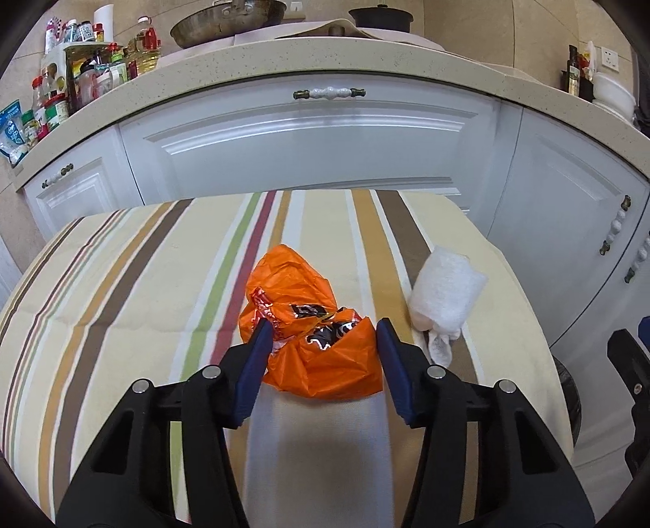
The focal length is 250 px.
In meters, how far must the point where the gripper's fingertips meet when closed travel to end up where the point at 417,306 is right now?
0.060

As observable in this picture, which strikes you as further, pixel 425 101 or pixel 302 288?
pixel 425 101

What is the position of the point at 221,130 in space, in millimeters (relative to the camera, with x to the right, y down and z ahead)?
(-180, -227, 361)

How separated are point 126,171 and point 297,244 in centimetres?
41.2

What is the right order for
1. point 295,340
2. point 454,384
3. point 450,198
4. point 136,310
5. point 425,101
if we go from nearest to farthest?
point 454,384
point 295,340
point 136,310
point 425,101
point 450,198

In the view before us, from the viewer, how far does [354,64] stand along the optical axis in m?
0.311

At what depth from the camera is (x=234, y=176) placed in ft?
1.383

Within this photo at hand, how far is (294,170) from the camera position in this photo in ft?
1.444

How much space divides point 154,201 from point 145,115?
181 millimetres

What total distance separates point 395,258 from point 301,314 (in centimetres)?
11.9

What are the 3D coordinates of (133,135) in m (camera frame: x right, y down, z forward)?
(-0.352, -0.232, 0.312)

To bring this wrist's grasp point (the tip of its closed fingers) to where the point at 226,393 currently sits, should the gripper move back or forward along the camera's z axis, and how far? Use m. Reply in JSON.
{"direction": "back", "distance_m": 0.061}

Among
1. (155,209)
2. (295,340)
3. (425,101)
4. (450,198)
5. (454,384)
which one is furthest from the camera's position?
(450,198)

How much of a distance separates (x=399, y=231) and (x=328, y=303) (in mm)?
145

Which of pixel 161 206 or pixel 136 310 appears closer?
pixel 136 310

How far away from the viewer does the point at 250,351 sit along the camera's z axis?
0.301ft

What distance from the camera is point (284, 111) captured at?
1.193ft

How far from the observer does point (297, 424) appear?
11.6cm

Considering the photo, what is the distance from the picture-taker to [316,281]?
0.137 m

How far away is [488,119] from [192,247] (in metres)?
0.630

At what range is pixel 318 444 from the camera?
10.7 centimetres

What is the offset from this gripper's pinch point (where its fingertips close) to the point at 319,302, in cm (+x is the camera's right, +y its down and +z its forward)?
(-0.3, -1.4, 0.0)

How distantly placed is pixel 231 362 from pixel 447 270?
124 mm

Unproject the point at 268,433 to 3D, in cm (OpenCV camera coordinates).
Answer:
(-3.1, 9.3, 11.1)

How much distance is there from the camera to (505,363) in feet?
0.425

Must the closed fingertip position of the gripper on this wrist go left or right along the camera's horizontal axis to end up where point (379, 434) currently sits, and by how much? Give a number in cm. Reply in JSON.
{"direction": "right", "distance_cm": 2.9}

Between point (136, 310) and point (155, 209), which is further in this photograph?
point (155, 209)
